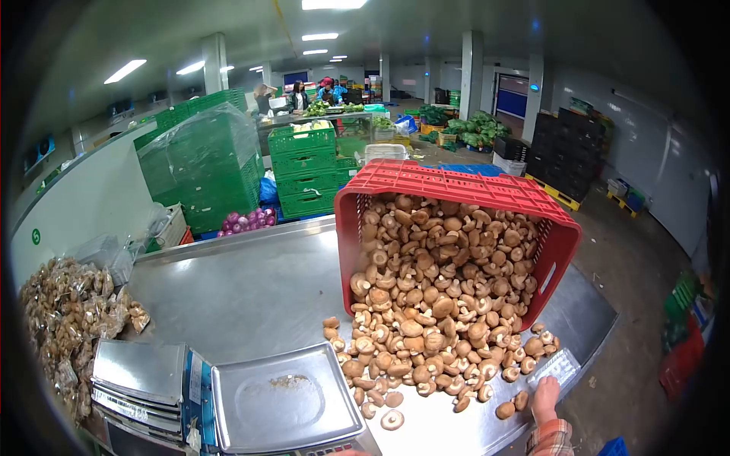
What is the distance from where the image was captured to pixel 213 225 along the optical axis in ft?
7.006

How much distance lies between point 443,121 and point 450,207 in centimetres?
496.5

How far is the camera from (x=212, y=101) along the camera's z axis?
1.397m

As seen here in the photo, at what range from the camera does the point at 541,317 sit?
2.109 ft

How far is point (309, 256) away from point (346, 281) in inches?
12.51

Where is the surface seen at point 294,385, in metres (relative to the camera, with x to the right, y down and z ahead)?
(-0.171, 0.356, 0.422)

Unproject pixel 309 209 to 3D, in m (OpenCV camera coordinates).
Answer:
(-0.549, -0.172, 2.105)

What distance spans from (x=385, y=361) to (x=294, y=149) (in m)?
1.832

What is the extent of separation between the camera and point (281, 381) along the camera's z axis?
0.427 m

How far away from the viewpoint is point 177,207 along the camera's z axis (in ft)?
5.526

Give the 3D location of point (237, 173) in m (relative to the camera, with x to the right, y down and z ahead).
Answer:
(-1.230, -0.511, 1.888)

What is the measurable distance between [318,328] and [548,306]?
826 millimetres

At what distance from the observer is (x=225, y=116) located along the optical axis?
1.541 m

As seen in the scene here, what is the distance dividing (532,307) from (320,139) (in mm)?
1929

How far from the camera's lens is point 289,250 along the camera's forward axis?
35.03 inches

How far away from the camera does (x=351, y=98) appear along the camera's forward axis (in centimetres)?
589.3

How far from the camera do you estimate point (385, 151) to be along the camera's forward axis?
244.5cm

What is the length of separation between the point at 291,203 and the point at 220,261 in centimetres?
127.9
